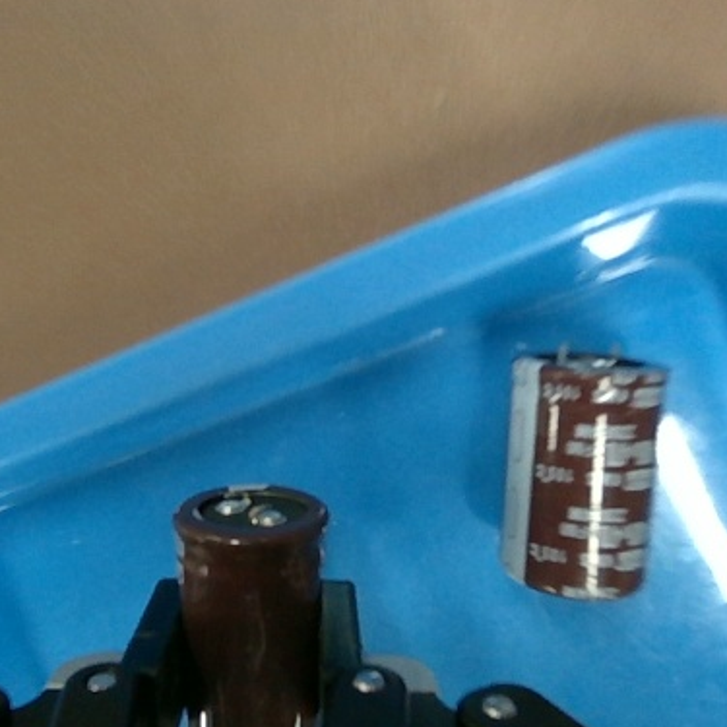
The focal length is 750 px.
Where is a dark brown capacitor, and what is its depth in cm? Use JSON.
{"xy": [249, 541], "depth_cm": 12.7}
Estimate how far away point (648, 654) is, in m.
0.175
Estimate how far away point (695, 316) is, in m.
0.163
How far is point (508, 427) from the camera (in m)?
0.158
